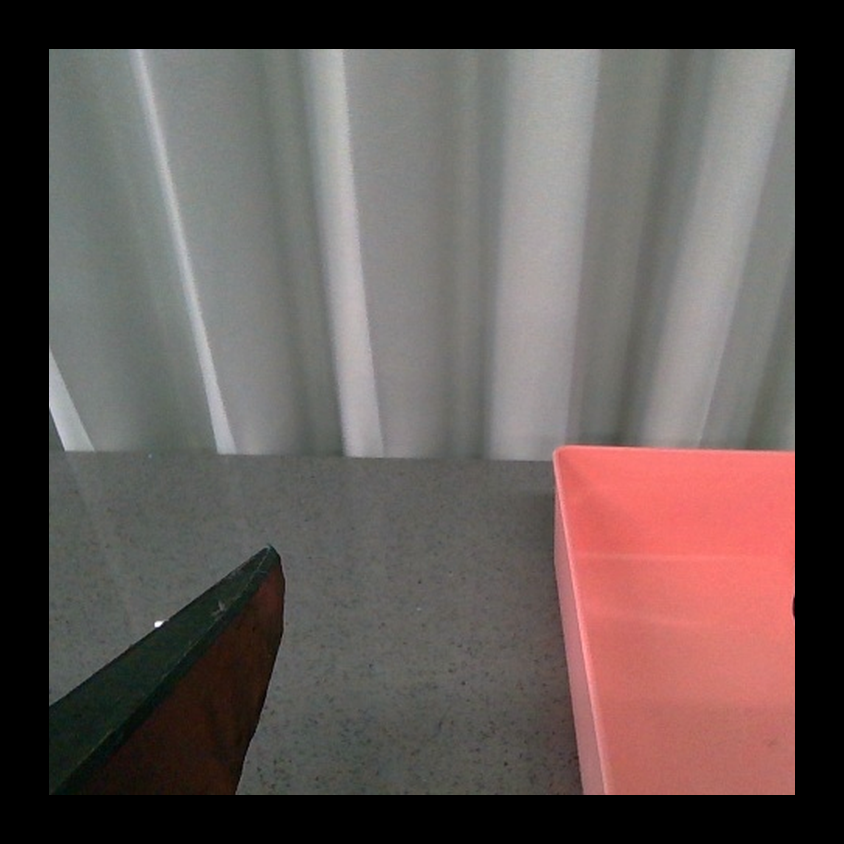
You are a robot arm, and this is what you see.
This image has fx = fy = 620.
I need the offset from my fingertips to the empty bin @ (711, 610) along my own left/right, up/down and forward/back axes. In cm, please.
17.2 right, 29.1 down, 26.7 forward
